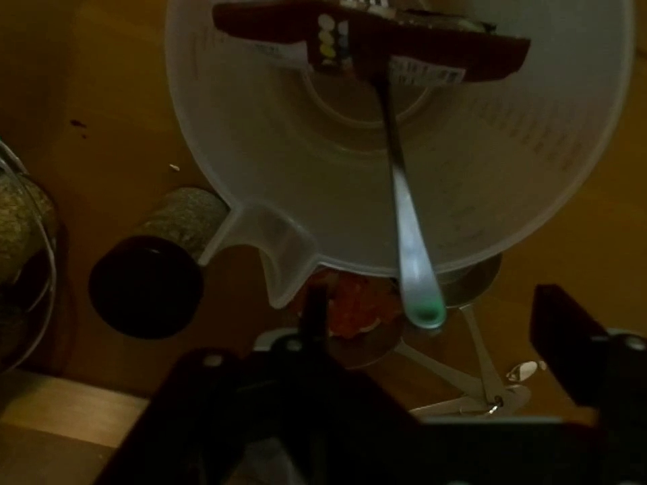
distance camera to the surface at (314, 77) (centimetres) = 26.0
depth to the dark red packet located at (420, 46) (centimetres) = 16.5
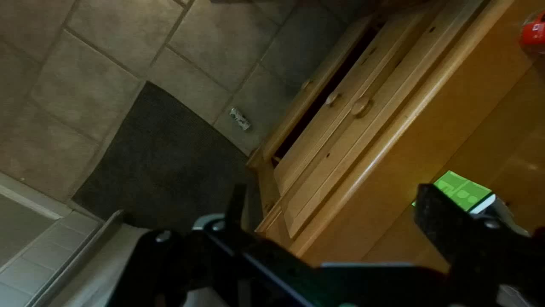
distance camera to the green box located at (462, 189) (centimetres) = 39.2
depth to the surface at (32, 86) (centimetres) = 118.0
